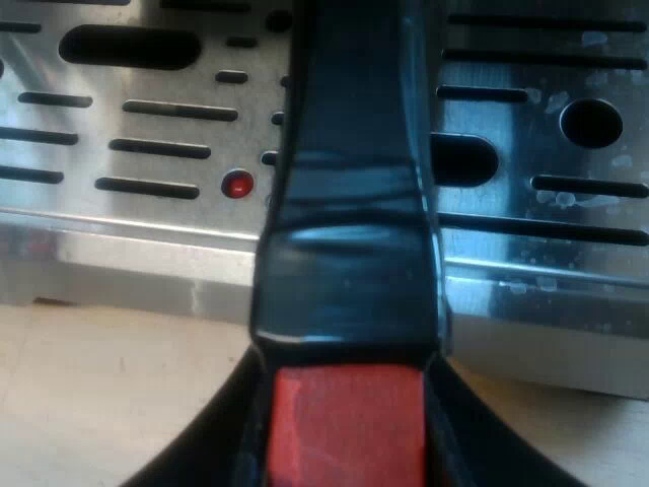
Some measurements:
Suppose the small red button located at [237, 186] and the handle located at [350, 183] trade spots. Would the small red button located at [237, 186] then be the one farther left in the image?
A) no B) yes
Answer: A
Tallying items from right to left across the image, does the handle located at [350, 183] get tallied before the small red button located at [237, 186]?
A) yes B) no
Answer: A
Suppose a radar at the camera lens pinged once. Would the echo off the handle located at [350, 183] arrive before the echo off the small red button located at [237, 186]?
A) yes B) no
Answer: A
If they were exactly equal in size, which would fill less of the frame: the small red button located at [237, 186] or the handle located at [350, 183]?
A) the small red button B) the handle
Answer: A
